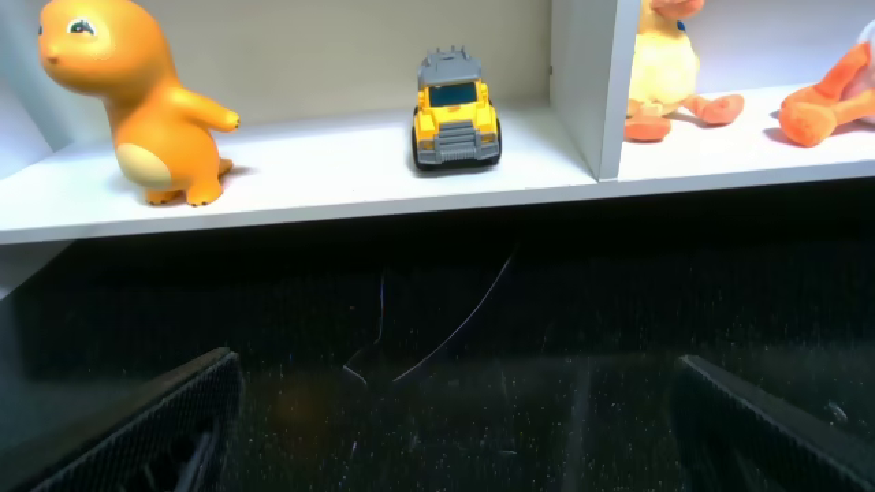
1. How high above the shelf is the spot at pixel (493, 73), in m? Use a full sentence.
Measured up from the shelf, the spot at pixel (493, 73) is at 0.024 meters.
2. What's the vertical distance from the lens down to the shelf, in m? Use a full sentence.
The lens's height over the shelf is 0.146 meters.
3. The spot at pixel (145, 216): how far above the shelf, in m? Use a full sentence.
Relative to the shelf, the height of the spot at pixel (145, 216) is 0.000 meters.
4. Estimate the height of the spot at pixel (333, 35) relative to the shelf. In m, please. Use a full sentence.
Relative to the shelf, the height of the spot at pixel (333, 35) is 0.075 meters.
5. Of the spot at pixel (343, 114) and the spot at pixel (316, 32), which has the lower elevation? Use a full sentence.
Of the spot at pixel (343, 114) and the spot at pixel (316, 32), the spot at pixel (343, 114) is lower.
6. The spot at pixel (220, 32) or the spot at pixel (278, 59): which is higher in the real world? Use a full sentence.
Of the spot at pixel (220, 32) and the spot at pixel (278, 59), the spot at pixel (220, 32) is higher.
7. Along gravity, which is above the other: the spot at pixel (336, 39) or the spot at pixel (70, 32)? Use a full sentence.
Of the spot at pixel (336, 39) and the spot at pixel (70, 32), the spot at pixel (70, 32) is higher.
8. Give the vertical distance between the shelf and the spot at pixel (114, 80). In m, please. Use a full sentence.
Relative to the shelf, the height of the spot at pixel (114, 80) is 0.095 meters.
